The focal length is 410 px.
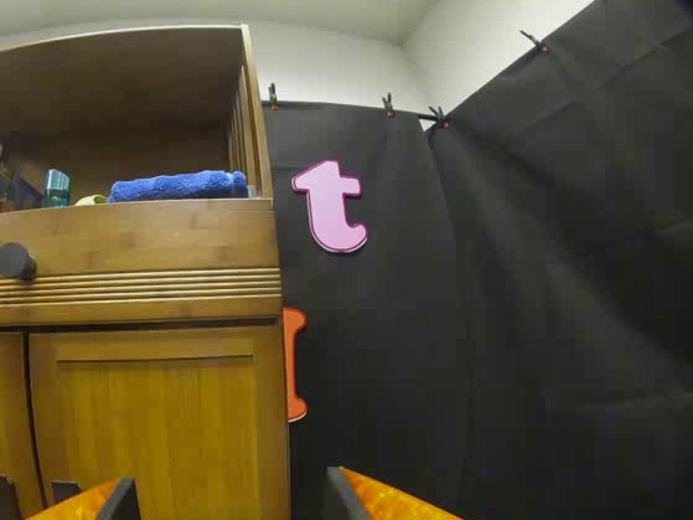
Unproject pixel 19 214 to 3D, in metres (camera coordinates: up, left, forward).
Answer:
(0.078, 0.376, 0.351)

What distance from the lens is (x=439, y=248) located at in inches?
48.10

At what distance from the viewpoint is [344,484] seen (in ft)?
0.41

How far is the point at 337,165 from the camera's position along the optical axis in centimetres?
120.7

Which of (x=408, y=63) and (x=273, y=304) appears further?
(x=408, y=63)

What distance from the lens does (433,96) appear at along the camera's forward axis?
242.7 cm

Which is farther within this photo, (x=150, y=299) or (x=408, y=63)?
(x=408, y=63)

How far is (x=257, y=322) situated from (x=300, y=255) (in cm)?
66.5

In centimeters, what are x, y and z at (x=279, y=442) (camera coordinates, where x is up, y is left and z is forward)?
(-22.7, 6.3, 39.2)

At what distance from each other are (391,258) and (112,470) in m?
0.96

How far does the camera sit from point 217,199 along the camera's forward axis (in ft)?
1.47

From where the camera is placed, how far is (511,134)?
1.10m

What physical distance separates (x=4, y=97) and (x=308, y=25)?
2.54 meters

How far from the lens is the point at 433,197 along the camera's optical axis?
4.216 feet

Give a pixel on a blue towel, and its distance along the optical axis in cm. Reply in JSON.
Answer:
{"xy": [175, 185], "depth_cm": 46.8}

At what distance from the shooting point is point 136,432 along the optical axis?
338mm

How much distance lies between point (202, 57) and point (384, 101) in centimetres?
89.4

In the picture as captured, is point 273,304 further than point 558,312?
No
